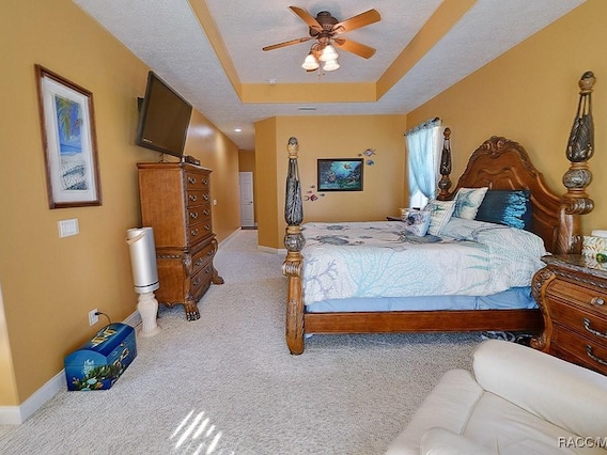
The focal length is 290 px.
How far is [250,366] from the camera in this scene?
213 centimetres

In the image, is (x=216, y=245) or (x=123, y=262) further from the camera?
(x=216, y=245)

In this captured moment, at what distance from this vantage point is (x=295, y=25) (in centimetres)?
289

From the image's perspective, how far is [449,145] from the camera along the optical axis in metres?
4.03

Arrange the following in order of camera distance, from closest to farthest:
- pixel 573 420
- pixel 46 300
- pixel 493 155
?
pixel 573 420 < pixel 46 300 < pixel 493 155

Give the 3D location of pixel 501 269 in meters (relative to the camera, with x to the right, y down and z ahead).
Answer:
(1.51, 0.32, 2.28)

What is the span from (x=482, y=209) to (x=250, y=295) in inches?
106

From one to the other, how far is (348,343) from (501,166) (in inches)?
91.4

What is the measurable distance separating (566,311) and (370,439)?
144 cm

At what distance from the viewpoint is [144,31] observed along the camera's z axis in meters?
2.45

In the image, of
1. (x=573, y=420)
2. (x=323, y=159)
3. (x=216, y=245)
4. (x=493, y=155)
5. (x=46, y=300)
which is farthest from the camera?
(x=323, y=159)

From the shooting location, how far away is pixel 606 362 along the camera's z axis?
1638 mm

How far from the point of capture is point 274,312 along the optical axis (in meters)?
3.08

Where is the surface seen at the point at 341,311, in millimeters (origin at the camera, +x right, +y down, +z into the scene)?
(293, 659, 2304)

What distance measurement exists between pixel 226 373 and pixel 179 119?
267cm

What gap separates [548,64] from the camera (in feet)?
8.36

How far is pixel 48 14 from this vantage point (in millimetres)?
1867

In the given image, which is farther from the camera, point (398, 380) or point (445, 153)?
point (445, 153)

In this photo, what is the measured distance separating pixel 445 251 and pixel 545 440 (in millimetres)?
1454

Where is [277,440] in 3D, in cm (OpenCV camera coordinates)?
(-14, 110, 150)

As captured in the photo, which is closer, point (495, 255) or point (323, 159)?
point (495, 255)

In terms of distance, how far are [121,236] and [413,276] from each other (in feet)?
8.47

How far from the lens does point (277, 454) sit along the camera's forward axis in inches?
55.9
